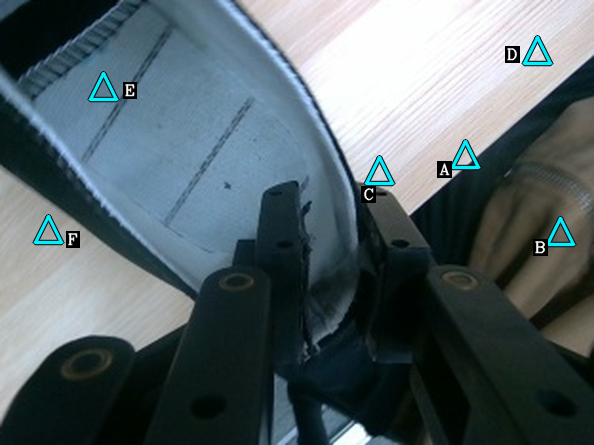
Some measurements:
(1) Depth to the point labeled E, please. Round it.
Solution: About 0.11 meters.
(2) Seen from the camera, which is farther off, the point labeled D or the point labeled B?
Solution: The point labeled B.
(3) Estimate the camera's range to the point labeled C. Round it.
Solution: About 0.18 meters.
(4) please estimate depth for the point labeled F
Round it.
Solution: About 0.15 meters.
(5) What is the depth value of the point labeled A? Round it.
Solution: About 0.19 meters.
